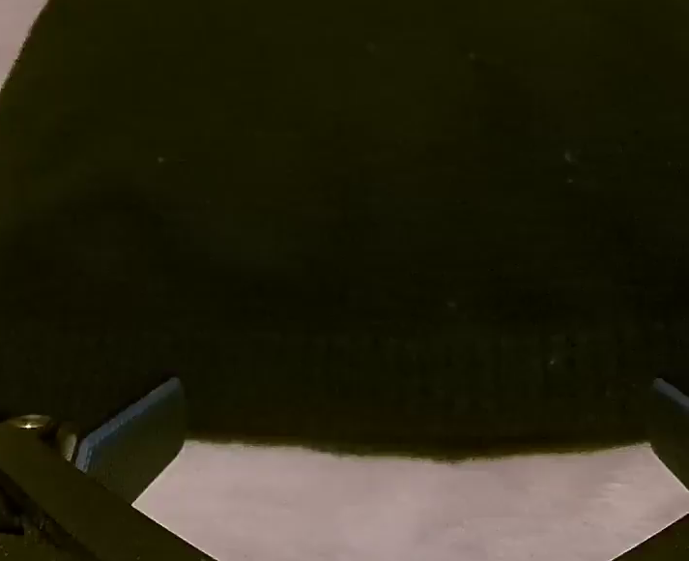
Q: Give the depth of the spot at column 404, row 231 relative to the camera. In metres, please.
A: Around 0.240 m.
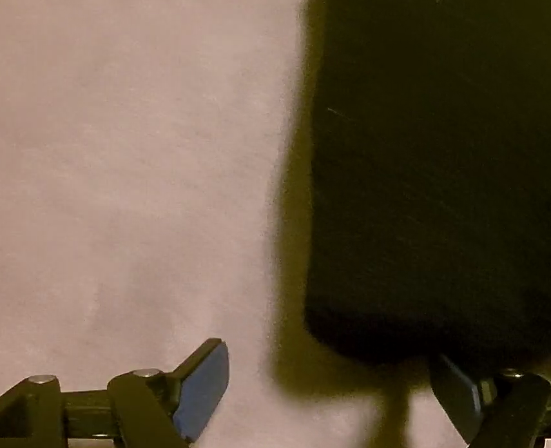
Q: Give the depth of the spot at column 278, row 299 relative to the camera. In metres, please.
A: Around 0.193 m.
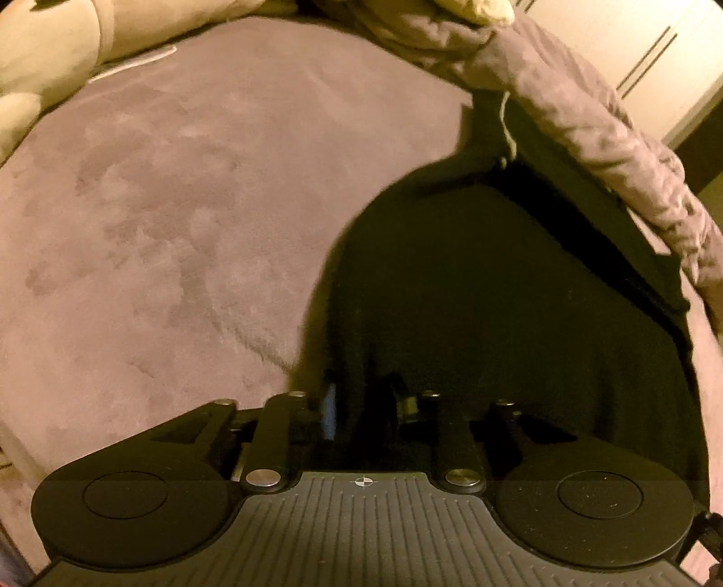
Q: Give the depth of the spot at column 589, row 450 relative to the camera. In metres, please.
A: Around 0.060 m.
